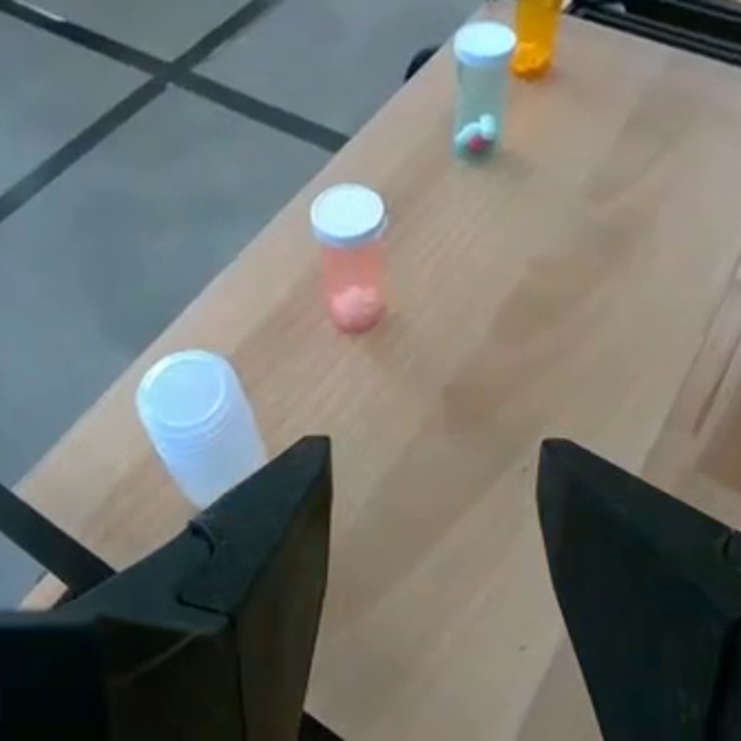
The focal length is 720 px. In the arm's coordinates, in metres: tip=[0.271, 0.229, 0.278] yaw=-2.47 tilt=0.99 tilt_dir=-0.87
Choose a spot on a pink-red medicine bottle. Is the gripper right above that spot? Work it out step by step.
Pink-red medicine bottle: pixel (346, 217)
Spot straight below the gripper: (437, 681)
Error right in the image ≈ -0.027 m
Error up in the image ≈ 0.139 m
Image right, in the arm's axes = (cos(yaw), sin(yaw)) = (cos(-2.47), sin(-2.47)) = (-0.783, -0.622)
Image up, in the arm's axes = (-sin(yaw), cos(yaw)) = (0.622, -0.783)
Move = error right × image right + error up × image up = -0.027 × (-0.783, -0.622) + 0.139 × (0.622, -0.783) = (0.108, -0.092) m
New position = tip + move = (0.271, 0.229) + (0.108, -0.092) = (0.379, 0.137) m
Distance to move = √(0.108² + (-0.092)²) = 0.142 m
Lined up (within 0.02 m)? 0.142 ≥ 0.02, so no
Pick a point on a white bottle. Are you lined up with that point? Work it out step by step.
White bottle: pixel (193, 408)
Spot straight below the gripper: (437, 681)
Error right in the image ≈ -0.072 m
Error up in the image ≈ 0.065 m
Image right, in the arm's axes = (cos(yaw), sin(yaw)) = (cos(-2.47), sin(-2.47)) = (-0.783, -0.622)
Image up, in the arm's axes = (-sin(yaw), cos(yaw)) = (0.622, -0.783)
Move = error right × image right + error up × image up = -0.072 × (-0.783, -0.622) + 0.065 × (0.622, -0.783) = (0.097, -0.006) m
New position = tip + move = (0.271, 0.229) + (0.097, -0.006) = (0.368, 0.223) m
Distance to move = √(0.097² + (-0.006)²) = 0.097 m
Lined up (within 0.02 m)? 0.097 ≥ 0.02, so no
